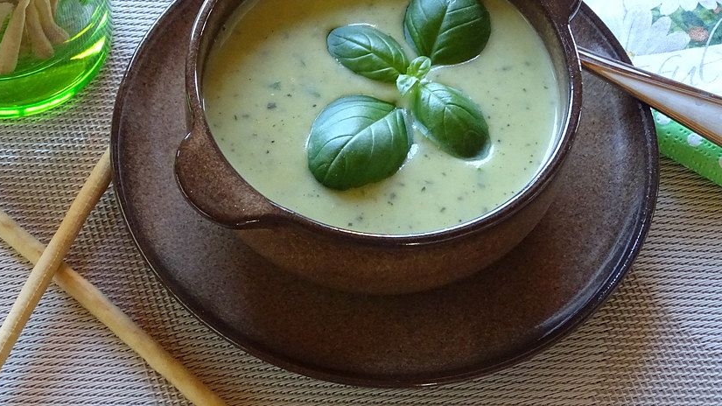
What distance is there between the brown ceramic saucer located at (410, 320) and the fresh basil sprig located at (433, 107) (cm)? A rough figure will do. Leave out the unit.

7

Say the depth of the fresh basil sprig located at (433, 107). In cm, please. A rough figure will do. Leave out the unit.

48

